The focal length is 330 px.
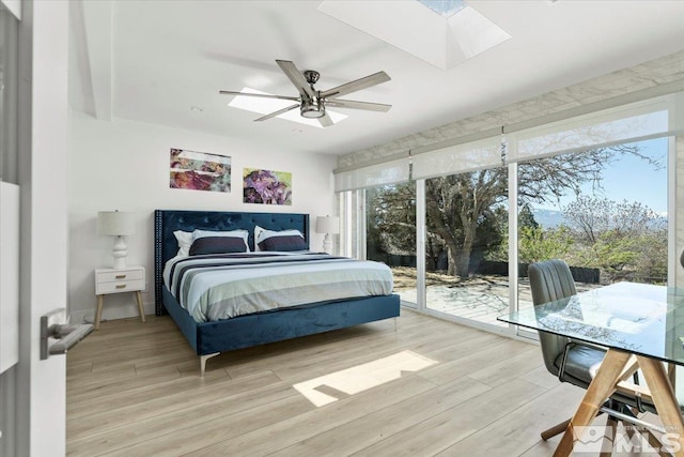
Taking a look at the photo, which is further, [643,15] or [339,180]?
[339,180]

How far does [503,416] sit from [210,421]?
1.73 m

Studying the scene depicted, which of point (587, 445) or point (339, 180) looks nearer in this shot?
point (587, 445)

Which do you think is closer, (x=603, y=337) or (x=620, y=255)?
(x=603, y=337)

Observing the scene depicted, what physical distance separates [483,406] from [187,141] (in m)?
4.35

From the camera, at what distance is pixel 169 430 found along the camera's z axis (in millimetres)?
1805

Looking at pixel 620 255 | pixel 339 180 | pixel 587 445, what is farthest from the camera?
pixel 339 180

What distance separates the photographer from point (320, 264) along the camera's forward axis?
3355 mm

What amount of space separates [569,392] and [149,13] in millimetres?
3668

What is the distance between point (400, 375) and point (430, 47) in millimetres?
2486

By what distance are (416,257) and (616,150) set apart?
240 centimetres

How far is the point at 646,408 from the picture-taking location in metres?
1.40

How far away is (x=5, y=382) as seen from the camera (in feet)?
1.64

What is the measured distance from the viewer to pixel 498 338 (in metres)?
3.32

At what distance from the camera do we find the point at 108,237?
12.7 feet

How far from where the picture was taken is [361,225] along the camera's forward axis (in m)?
5.54

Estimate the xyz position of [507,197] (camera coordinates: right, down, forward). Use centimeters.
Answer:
(177, -33, 353)

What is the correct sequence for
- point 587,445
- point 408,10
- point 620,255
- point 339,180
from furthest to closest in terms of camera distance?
point 339,180
point 620,255
point 408,10
point 587,445

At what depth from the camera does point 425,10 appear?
2340 mm

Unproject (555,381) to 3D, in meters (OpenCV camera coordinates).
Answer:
(1.54, 1.11, 2.38)

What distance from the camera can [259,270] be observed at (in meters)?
2.92

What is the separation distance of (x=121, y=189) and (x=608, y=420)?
490 cm

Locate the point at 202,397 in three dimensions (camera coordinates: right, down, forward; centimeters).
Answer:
(-91, 110, 214)
